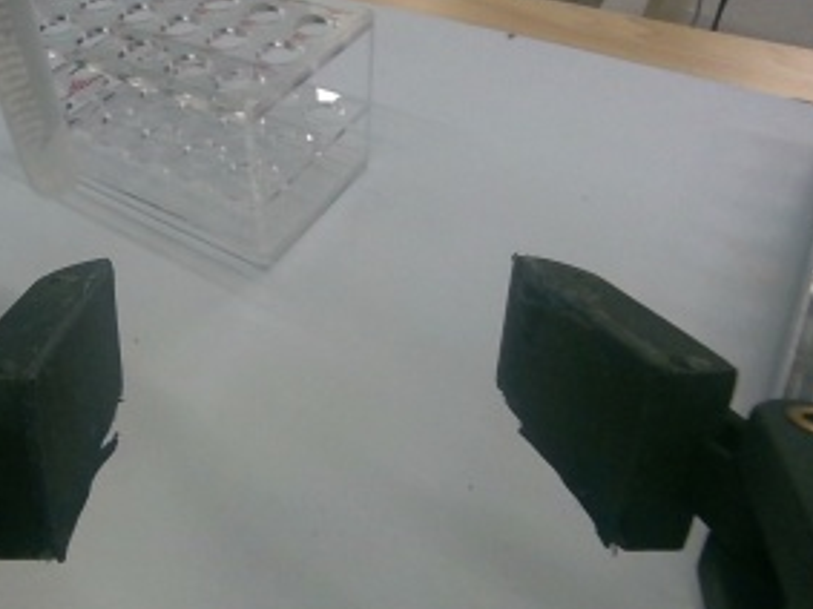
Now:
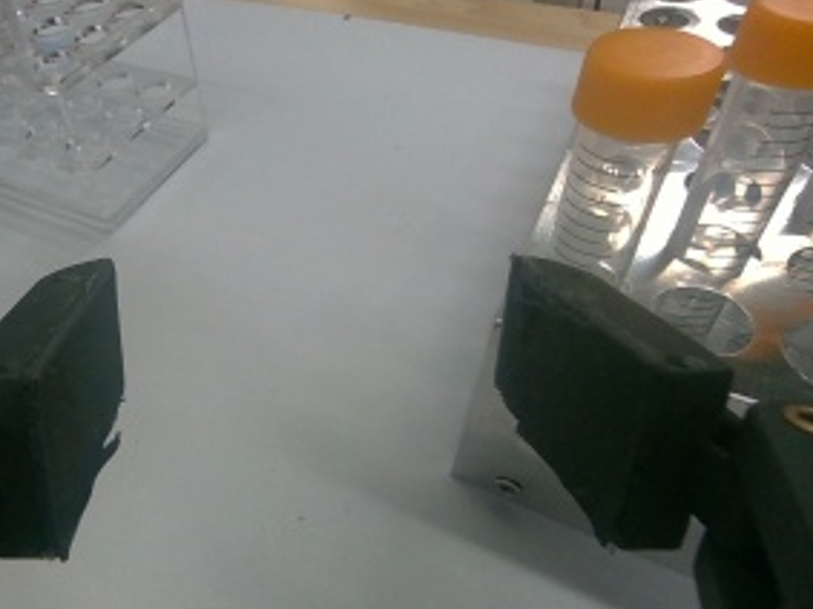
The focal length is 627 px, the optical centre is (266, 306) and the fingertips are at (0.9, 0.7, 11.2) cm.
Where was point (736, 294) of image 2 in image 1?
out of view
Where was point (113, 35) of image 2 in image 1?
[304, 57]
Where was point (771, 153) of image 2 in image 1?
out of view
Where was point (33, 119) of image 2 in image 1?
[190, 134]
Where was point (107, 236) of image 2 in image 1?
[263, 273]
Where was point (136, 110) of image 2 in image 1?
[305, 135]
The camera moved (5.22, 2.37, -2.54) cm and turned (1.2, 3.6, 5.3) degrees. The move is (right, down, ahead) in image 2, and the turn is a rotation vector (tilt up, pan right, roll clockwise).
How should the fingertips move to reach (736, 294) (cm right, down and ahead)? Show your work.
Match in image 1: out of view, so can't triangulate
Estimated depth ≈ 13.3 cm
Right of the camera = (x − centre x) × depth / focal length = (736 − 266) × 13.3 / 627 = 10.0 cm
Down from the camera = (y − centre y) × depth / focal length = (294 − 306) × 13.3 / 627 = -0.3 cm
Offset = (right, down, depth) − fingertips = (10.0, -0.3, 13.3) − (0.9, 0.7, 11.2) = (9.1, -1.0, 2.1) cm
Between the fingers? no
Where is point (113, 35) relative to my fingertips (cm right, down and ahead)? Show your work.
Match in image 1: (304, 57)
Lens distortion: small
With the camera's turn undone = (304, 57) rotated by (-1.2, -3.6, -5.3) degrees = (242, 72)
Disparity in x = 242 − 113 = 129 px
Pixels from centre = 242 − 266 = -24 px
Depth = (focal length × move right − pixels from centre × move ahead) / disparity = (627 × 5.22 − (-24) × (-2.54)) / 129 = (3272.94 − 60.96) / 129 = 3211.98 / 129 = 24.9 cm
Right of the camera = (x − centre x) × depth / focal length = (113 − 266) × 24.9 / 627 = -6.1 cm
Down from the camera = (y − centre y) × depth / focal length = (35 − 306) × 24.9 / 627 = -10.8 cm
Offset = (right, down, depth) − fingertips = (-6.1, -10.8, 24.9) − (0.9, 0.7, 11.2) = (-7.0, -11.5, 13.7) cm
Between the fingers? no
